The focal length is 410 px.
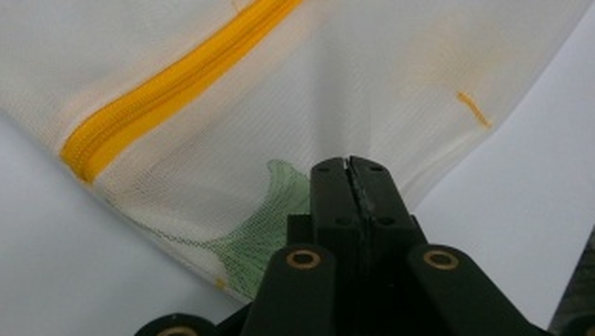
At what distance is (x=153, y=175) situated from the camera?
0.114 m

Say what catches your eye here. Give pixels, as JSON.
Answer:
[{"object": "mesh", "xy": [221, 130]}]

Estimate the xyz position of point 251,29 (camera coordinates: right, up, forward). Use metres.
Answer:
(-0.017, 0.053, 0.157)

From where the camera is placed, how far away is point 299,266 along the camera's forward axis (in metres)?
0.070

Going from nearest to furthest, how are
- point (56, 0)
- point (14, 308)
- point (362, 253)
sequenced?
point (362, 253)
point (14, 308)
point (56, 0)

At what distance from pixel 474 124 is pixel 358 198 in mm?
75

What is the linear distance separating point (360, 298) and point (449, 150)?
0.077m

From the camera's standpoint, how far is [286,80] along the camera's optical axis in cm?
15.1

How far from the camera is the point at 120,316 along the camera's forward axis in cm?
11.5

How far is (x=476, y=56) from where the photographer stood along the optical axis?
0.158 m

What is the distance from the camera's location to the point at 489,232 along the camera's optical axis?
0.414 ft

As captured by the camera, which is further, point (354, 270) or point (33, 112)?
point (33, 112)

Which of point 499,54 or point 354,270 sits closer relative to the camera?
point 354,270

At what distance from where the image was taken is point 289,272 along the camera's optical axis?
0.068 meters

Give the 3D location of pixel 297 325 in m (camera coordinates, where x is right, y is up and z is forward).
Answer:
(0.000, -0.022, 0.057)

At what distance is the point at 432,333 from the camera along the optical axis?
0.061 metres

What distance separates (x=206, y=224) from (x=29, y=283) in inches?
2.19
